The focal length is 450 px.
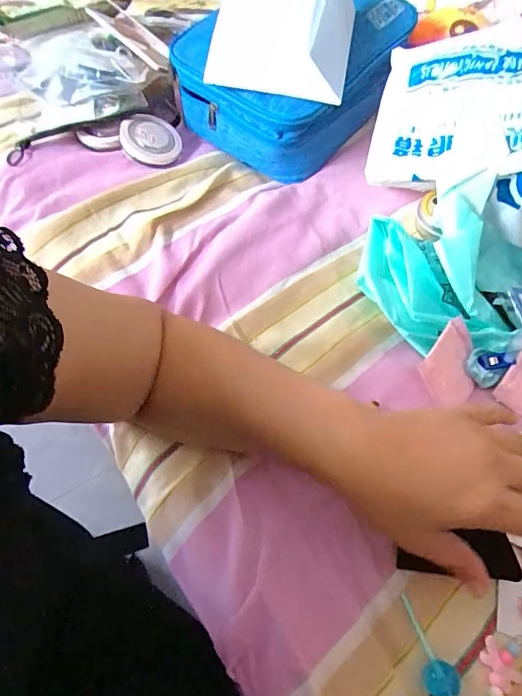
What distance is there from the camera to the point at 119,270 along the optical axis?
44.3cm

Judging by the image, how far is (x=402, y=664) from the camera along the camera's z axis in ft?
0.905

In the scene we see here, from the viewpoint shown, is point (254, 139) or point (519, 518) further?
point (254, 139)

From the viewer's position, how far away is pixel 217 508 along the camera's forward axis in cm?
33.1

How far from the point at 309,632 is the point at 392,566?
69mm

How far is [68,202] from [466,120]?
1.319 feet

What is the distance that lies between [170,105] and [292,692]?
0.605 metres

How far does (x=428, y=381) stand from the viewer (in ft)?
1.108

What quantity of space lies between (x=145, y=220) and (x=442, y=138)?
298 millimetres

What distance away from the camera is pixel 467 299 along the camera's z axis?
0.374 metres

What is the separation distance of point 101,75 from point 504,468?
586 mm

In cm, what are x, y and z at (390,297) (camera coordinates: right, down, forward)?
(11.0, -4.3, 38.2)

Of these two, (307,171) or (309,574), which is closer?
(309,574)

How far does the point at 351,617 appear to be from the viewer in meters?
0.289

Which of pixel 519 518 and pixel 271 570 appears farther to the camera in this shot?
pixel 271 570

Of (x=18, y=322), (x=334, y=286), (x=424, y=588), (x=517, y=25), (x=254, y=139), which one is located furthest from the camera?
(x=517, y=25)

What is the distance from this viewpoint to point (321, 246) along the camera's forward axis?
1.483 feet

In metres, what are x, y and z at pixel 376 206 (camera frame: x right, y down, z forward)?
(0.123, -0.151, 0.479)

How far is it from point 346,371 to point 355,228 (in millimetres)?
171

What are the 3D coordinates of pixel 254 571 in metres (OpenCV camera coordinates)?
(-0.005, 0.153, 0.307)

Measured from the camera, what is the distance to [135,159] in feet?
1.705

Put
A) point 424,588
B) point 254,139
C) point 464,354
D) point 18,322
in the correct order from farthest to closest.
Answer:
point 254,139, point 464,354, point 424,588, point 18,322

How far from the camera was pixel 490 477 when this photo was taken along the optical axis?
0.768ft
